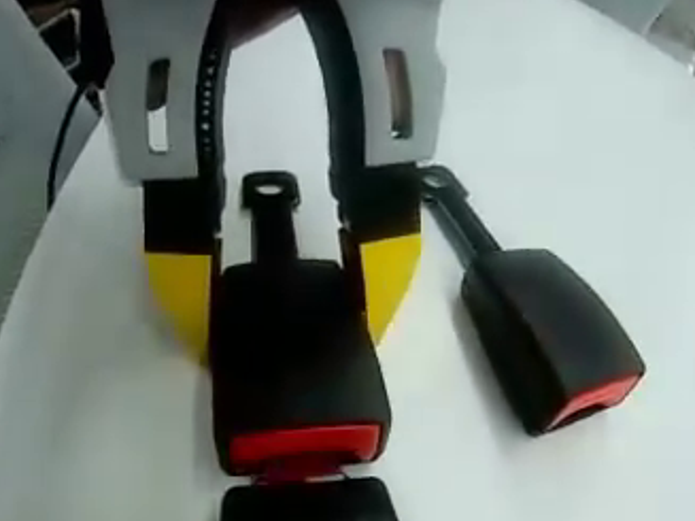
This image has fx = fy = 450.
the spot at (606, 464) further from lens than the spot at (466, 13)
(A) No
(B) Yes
A

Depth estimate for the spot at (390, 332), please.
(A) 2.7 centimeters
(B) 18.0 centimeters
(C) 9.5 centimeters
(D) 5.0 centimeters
B

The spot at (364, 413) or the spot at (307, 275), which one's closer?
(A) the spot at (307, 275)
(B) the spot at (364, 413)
B

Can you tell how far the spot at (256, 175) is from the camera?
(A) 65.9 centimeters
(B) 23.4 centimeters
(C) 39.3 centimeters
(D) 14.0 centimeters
B

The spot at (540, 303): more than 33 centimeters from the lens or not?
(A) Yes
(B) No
B

